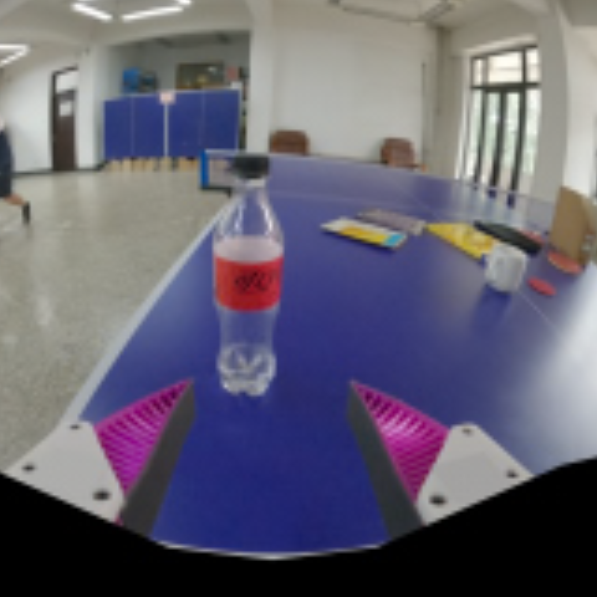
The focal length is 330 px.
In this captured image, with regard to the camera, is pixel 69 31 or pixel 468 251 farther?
pixel 69 31

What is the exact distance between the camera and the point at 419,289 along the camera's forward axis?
0.603 m

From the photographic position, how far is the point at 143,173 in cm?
543.0

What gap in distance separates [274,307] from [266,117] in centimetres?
601.0

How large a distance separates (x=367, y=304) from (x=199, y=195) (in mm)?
4049

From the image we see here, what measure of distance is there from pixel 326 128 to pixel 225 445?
21.214ft

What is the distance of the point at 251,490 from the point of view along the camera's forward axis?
0.241m

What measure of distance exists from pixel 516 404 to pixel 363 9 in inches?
231.88

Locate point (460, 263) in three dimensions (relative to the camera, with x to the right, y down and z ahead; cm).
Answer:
(40.8, -7.9, 74.3)

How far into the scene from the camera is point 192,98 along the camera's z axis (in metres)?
5.094

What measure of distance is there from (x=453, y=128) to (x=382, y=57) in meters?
1.981

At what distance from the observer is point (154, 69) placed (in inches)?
257.44

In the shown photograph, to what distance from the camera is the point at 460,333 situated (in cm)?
47.5

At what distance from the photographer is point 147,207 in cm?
349.9

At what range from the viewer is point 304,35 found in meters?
4.701

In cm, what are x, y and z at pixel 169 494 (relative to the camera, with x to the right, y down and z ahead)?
(-10.3, 17.0, 22.2)

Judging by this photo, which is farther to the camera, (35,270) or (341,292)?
(35,270)

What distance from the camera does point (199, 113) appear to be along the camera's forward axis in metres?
5.262

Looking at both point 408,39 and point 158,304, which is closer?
point 158,304

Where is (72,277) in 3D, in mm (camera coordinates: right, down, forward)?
(-1600, -107, 1921)

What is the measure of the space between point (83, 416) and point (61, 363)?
4.348 ft

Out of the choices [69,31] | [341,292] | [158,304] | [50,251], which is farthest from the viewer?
[69,31]

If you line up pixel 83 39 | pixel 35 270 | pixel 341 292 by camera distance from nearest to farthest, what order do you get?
pixel 341 292 < pixel 35 270 < pixel 83 39
